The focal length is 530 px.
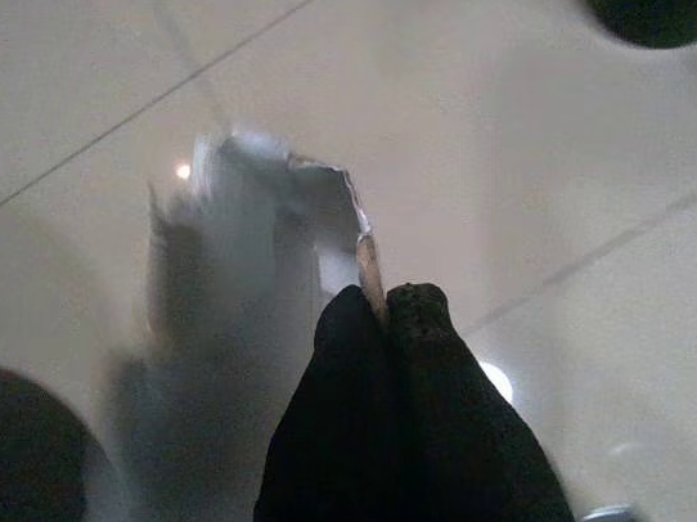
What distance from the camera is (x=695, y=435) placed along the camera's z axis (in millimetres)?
537

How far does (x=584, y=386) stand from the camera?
22.50 inches

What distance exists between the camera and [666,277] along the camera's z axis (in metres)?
0.580

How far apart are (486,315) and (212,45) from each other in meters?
0.563

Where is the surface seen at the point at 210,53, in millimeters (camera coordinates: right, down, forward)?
(-208, -311, 787)

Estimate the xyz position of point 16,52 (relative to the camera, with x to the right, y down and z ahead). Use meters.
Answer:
(-0.557, -0.350, 0.870)

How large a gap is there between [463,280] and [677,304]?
0.756ft

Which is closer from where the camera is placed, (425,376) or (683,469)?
(425,376)

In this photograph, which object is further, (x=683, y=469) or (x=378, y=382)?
(x=683, y=469)

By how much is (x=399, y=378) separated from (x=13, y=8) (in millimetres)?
1103

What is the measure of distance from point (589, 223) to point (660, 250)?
8.0 cm

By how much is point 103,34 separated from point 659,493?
38.77 inches

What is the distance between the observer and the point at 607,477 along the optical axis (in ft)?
1.779

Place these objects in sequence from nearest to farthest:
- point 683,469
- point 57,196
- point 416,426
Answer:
1. point 416,426
2. point 683,469
3. point 57,196

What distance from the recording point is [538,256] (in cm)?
61.2

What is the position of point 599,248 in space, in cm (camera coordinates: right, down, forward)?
(28.9, -1.4, 60.1)

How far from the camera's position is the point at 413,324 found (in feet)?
0.267

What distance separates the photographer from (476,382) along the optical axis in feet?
0.231

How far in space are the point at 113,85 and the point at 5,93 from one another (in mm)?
206

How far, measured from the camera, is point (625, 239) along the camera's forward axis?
0.597 m

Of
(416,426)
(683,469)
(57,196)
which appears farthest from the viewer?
(57,196)

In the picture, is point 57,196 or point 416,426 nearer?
point 416,426

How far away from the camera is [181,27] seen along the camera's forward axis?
31.93 inches
